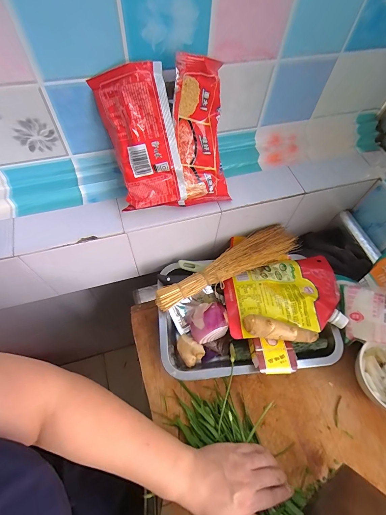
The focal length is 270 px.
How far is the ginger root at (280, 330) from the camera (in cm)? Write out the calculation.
Edges: (242, 322), (316, 340)
Actual span across the view ≈ 11.4 cm
Span in pixels = √((316 - 242)² + (340 - 322)²) = 76 px
Distance = focal length · actual span / span in pixels = 270 · 11.4 / 76 = 40.5 cm
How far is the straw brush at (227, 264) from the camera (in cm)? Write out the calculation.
Edges: (155, 299), (296, 237)
Actual span across the view ≈ 27.0 cm
Span in pixels = √((296 - 155)² + (299 - 237)²) = 154 px
Distance = focal length · actual span / span in pixels = 270 · 27.0 / 154 = 47.3 cm
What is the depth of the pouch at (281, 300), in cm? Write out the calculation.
Edges: (226, 308), (338, 292)
Actual span across the view ≈ 19.3 cm
Span in pixels = √((338 - 226)² + (308 - 292)²) = 113 px
Distance = focal length · actual span / span in pixels = 270 · 19.3 / 113 = 46.1 cm
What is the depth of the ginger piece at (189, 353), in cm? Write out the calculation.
Edges: (181, 335), (198, 363)
Actual span across the view ≈ 5.3 cm
Span in pixels = √((198 - 181)² + (363 - 335)²) = 33 px
Distance = focal length · actual span / span in pixels = 270 · 5.3 / 33 = 43.4 cm
